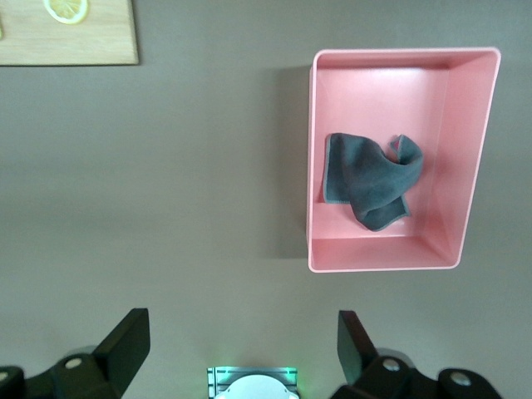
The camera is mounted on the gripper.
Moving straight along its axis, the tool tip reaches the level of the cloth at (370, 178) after 36.0 cm.
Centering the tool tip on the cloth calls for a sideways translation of 17.9 cm to the right.
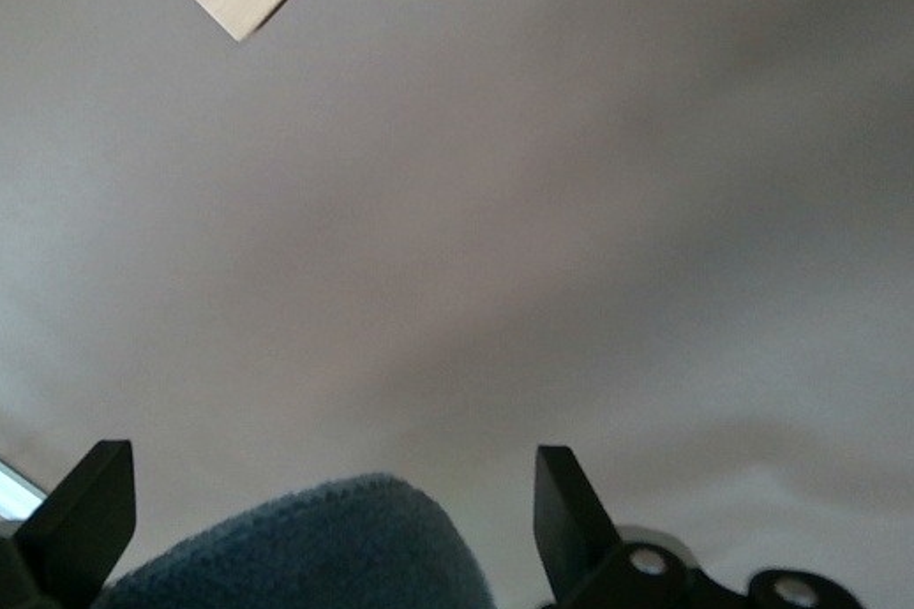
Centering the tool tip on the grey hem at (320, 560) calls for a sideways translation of 0.5 cm to the left.
